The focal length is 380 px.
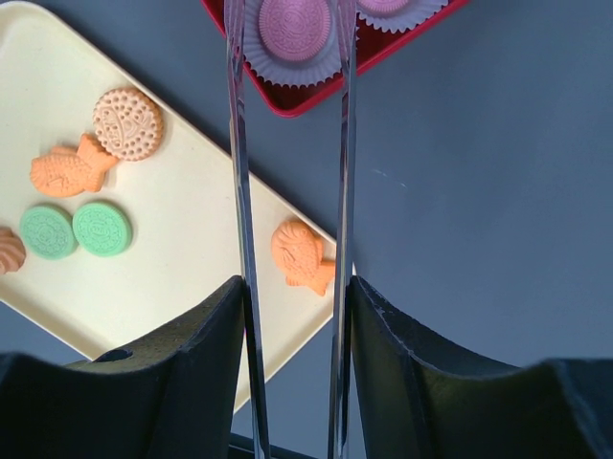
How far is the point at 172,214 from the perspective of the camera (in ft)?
0.93

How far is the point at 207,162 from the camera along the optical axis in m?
0.27

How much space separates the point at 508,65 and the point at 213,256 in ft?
0.80

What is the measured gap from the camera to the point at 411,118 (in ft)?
0.82

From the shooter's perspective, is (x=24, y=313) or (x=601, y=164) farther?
(x=24, y=313)

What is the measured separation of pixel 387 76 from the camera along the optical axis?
0.24 metres

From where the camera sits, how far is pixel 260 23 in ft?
0.73

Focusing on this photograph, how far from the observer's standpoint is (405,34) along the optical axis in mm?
195

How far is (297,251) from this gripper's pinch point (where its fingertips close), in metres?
0.12

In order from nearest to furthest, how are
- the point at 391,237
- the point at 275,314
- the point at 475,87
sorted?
1. the point at 475,87
2. the point at 391,237
3. the point at 275,314

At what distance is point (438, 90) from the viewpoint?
244 mm

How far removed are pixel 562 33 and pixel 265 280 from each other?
0.26m

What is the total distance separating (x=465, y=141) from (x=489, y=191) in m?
0.04

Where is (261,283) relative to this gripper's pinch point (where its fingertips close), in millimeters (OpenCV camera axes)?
(-32, 20, 148)

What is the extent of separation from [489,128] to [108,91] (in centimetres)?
26.1

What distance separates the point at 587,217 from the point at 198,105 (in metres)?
0.28

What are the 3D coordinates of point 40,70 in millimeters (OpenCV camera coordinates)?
(-183, -112, 256)

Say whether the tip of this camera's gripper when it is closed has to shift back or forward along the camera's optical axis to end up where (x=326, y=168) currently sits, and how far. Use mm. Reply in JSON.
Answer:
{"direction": "forward", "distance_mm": 117}

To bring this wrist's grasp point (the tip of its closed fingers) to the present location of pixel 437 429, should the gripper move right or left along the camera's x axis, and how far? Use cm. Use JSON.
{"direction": "right", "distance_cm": 2.4}

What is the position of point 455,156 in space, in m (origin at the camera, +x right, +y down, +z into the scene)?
(0.102, -0.052, 0.256)

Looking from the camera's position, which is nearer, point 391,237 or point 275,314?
point 391,237

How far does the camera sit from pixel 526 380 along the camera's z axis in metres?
0.04

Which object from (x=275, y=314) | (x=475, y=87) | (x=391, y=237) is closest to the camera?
(x=475, y=87)

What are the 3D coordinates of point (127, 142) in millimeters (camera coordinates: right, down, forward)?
(-123, -62, 257)

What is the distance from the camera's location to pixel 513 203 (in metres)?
0.26

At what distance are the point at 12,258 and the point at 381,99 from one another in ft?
1.01

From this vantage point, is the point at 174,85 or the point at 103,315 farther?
the point at 103,315
